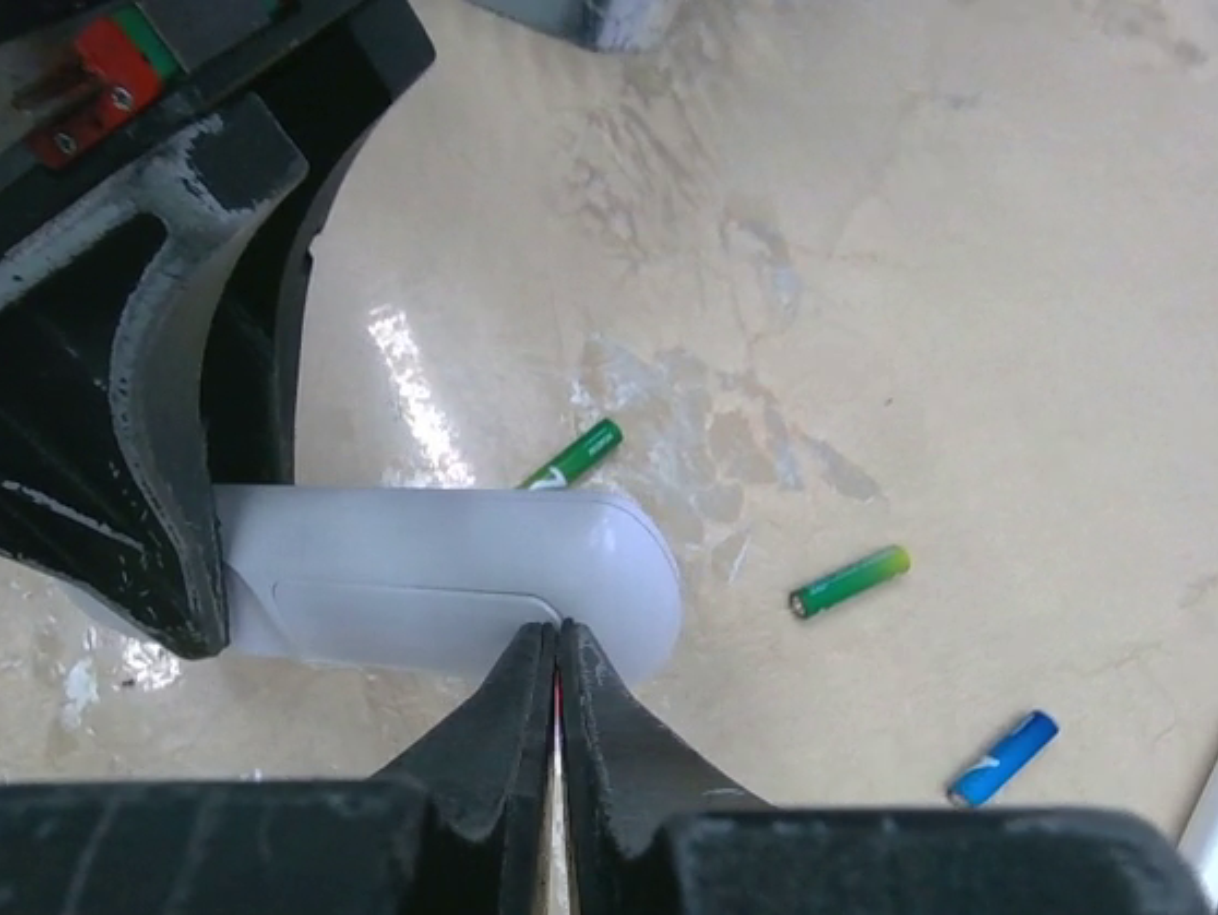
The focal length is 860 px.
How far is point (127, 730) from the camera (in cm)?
24.9
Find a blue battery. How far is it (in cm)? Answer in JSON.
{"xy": [1013, 752], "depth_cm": 27.6}
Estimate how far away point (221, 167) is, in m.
0.09
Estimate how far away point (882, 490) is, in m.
0.31
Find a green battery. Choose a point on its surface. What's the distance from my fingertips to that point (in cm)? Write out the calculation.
Where the fingertips would meet: at (554, 640), depth ≈ 14.9 cm
Green battery: at (887, 562), depth ≈ 28.8 cm
Forward = object depth - fingertip depth = 28.8 - 14.9 = 13.9 cm
Right of the fingertips ≈ 11.0 cm
Down from the fingertips ≈ -1.0 cm
Distance = sqrt(forward^2 + right^2 + down^2) = sqrt(13.9^2 + 11.0^2 + (-1.0)^2) = 17.8 cm
